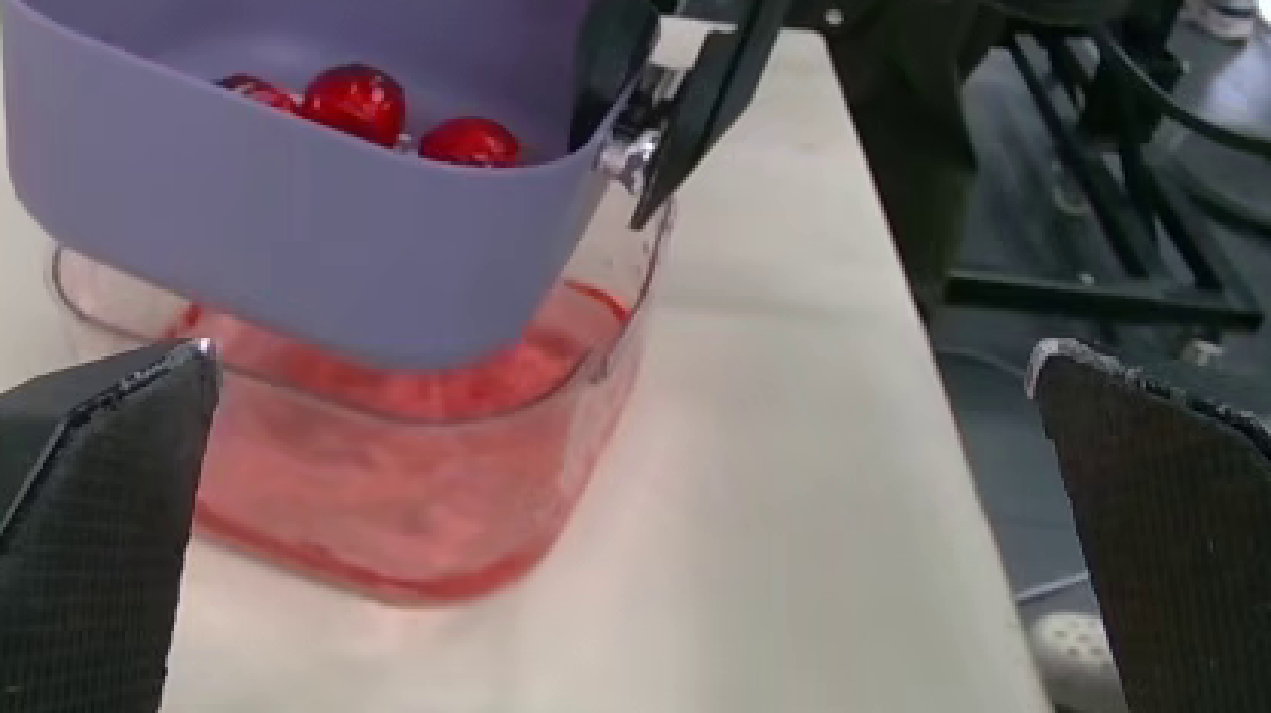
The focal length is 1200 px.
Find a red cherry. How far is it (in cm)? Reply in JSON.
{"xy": [348, 99], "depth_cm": 34.3}
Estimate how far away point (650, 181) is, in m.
0.30
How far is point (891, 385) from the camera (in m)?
0.41
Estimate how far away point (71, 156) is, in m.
0.27
